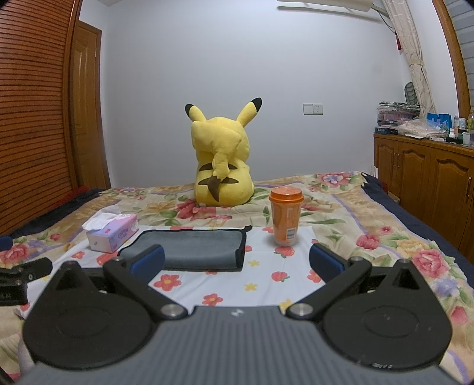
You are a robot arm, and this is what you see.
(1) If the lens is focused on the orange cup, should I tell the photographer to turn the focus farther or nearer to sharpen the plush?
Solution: Farther
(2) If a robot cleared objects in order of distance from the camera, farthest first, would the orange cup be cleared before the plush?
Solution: No
